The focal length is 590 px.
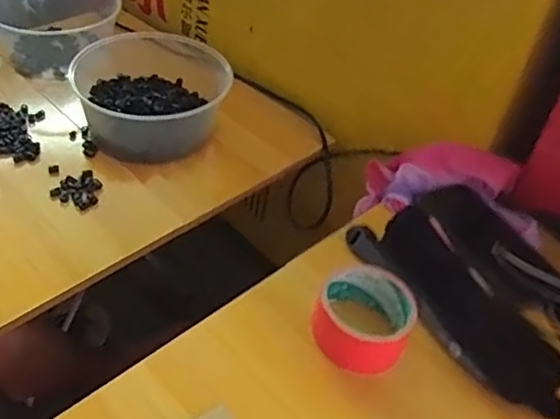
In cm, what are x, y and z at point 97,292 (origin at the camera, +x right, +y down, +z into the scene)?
(-35.4, 15.9, 113.0)

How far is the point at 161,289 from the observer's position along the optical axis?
3.847ft

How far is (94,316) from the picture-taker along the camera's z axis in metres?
1.13

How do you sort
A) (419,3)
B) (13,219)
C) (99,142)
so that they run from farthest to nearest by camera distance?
(419,3), (99,142), (13,219)

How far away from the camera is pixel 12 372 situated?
0.95m

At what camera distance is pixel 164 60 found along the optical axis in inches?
36.53

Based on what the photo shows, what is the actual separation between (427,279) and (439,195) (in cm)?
12.5

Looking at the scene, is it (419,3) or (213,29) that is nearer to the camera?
(419,3)

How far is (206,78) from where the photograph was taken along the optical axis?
96.0 centimetres

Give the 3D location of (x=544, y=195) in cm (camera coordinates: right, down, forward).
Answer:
(31.7, -2.2, 78.9)

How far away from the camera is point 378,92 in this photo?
1007mm

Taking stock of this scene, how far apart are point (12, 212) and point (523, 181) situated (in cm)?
65.9

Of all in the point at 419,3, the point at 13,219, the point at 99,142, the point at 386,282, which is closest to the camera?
the point at 386,282

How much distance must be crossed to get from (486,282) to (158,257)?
0.66m

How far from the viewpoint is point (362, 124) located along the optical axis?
1032mm

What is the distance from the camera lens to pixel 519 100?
77.7cm

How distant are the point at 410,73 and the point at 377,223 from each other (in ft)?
1.11

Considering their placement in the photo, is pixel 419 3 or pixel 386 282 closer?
pixel 386 282

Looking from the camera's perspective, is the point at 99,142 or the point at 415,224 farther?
the point at 99,142

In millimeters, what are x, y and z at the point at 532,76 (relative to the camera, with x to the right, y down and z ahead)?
(298, -164, 754)

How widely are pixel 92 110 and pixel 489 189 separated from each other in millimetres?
533

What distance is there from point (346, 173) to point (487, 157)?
0.24 m

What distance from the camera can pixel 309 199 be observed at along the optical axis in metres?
0.91
